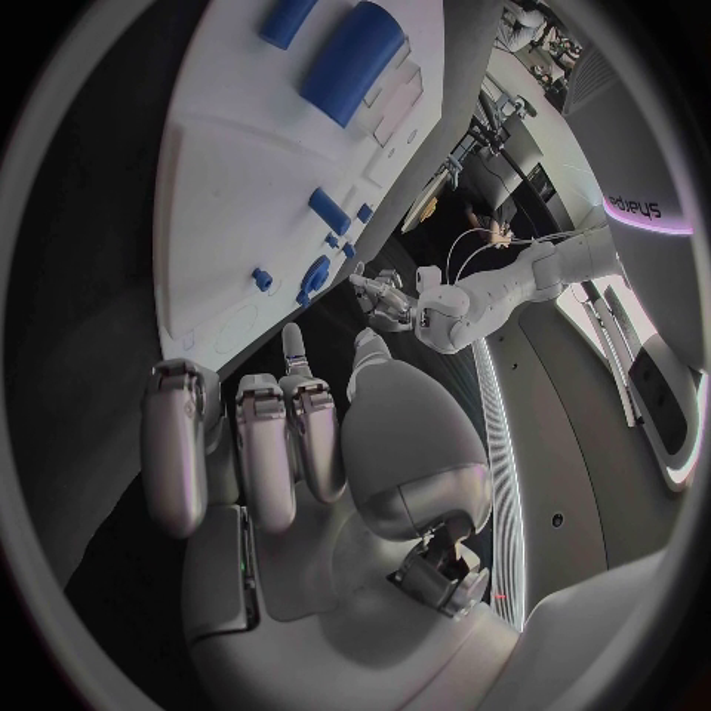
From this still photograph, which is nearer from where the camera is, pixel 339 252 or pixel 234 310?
pixel 234 310

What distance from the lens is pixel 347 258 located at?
18.43 inches

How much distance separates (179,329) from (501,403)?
2107mm

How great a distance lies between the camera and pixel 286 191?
0.12 m

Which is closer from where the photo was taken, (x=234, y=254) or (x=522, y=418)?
(x=234, y=254)

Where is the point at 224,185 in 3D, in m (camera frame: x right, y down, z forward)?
(-0.063, -0.068, 0.074)

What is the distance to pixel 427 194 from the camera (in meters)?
1.48

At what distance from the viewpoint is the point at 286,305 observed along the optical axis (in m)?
0.32

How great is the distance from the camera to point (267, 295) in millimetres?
229

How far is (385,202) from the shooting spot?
0.40 m

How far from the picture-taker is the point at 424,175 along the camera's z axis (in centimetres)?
49.7

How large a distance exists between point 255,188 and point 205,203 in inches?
1.32

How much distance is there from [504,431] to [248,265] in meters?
1.91

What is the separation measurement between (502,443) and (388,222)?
63.12 inches

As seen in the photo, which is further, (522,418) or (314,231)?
(522,418)

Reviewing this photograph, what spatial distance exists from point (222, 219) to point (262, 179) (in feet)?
0.10

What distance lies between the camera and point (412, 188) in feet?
1.65

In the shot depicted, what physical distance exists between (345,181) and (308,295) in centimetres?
21.2

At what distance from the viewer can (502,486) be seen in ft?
3.51

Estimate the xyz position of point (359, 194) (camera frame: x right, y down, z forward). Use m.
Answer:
(0.013, -0.178, 0.242)

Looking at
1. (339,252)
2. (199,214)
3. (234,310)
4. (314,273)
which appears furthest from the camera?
(339,252)

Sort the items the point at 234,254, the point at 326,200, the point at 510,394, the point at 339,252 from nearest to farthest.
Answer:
the point at 234,254
the point at 326,200
the point at 339,252
the point at 510,394

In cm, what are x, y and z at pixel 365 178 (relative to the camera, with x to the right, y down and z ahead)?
(2.0, -19.0, 22.7)
